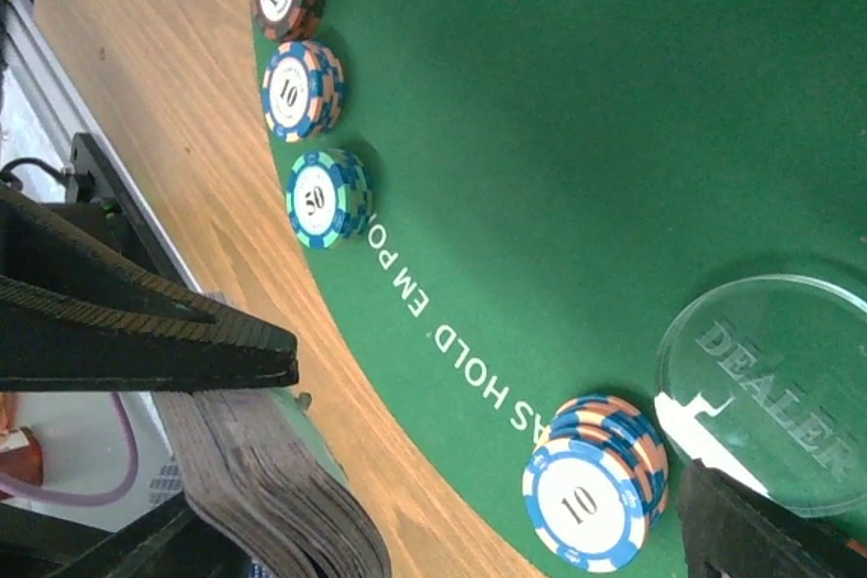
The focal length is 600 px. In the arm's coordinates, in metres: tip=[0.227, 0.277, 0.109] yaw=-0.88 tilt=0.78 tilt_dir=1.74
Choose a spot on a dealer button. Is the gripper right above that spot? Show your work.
Dealer button: at (790, 393)
Where the gripper would land: (466, 503)
Gap right in the picture ~ 0.027 m
Gap up in the picture ~ 0.003 m
Picture right, in the arm's axes = (cos(yaw), sin(yaw)) = (cos(-0.88), sin(-0.88)) = (0.637, -0.771)
Picture up, in the arm's axes = (-sin(yaw), cos(yaw)) = (0.771, 0.637)
Move = gap right * picture right + gap up * picture up = 0.027 * (0.637, -0.771) + 0.003 * (0.771, 0.637) = (0.020, -0.019) m
Target = tip + move = (0.227, 0.277) + (0.020, -0.019) = (0.247, 0.258) m
Length of the move = sqrt(0.020**2 + (-0.019)**2) = 0.028 m
Lined up (within 0.02 m)? 0.028 >= 0.02, so no
